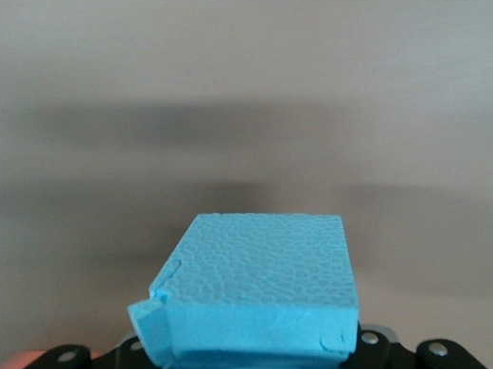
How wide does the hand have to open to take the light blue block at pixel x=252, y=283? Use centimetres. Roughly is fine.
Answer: 6 centimetres.
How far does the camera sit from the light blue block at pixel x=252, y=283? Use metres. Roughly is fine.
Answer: 0.10 metres.
